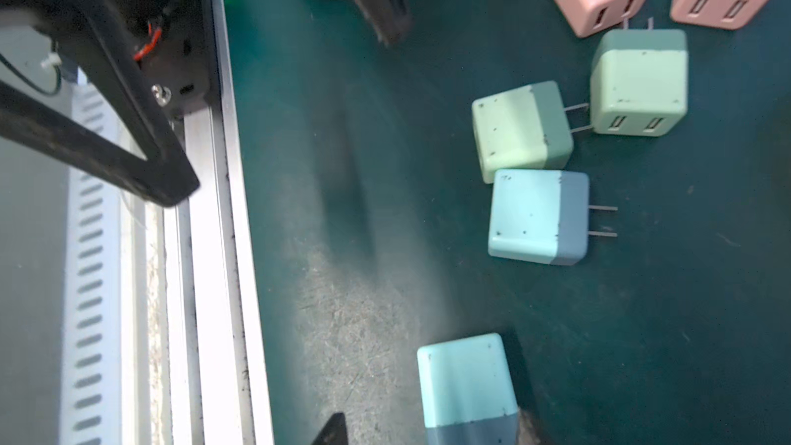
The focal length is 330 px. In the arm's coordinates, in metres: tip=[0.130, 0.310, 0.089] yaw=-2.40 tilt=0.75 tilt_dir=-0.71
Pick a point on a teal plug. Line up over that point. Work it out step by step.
Teal plug: at (465, 397)
Going straight down, the gripper lands at: (448, 410)
Error right in the picture ≈ 0.008 m
Error up in the picture ≈ 0.005 m
Picture right, in the arm's axes = (cos(yaw), sin(yaw)) = (cos(-2.40), sin(-2.40)) = (-0.737, -0.675)
Picture up, in the arm's axes = (-sin(yaw), cos(yaw)) = (0.675, -0.737)
Move = error right × picture right + error up × picture up = 0.008 × (-0.737, -0.675) + 0.005 × (0.675, -0.737) = (-0.003, -0.009) m
Goal = tip + move = (0.130, 0.310) + (-0.003, -0.009) = (0.127, 0.301) m
Distance to move = √((-0.003)² + (-0.009)²) = 0.009 m
Lined up before moving (within 0.02 m)? 0.009 < 0.02, so yes
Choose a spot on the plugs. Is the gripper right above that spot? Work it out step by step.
Plugs: at (537, 217)
Going straight down, the gripper lands at: (448, 410)
Error right in the picture ≈ 0.044 m
Error up in the picture ≈ 0.082 m
Picture right, in the arm's axes = (cos(yaw), sin(yaw)) = (cos(-2.40), sin(-2.40)) = (-0.737, -0.675)
Picture up, in the arm's axes = (-sin(yaw), cos(yaw)) = (0.675, -0.737)
Move = error right × picture right + error up × picture up = 0.044 × (-0.737, -0.675) + 0.082 × (0.675, -0.737) = (0.023, -0.090) m
Goal = tip + move = (0.130, 0.310) + (0.023, -0.090) = (0.153, 0.220) m
Distance to move = √(0.023² + (-0.090)²) = 0.093 m
Lined up (within 0.02 m)? 0.093 ≥ 0.02, so no
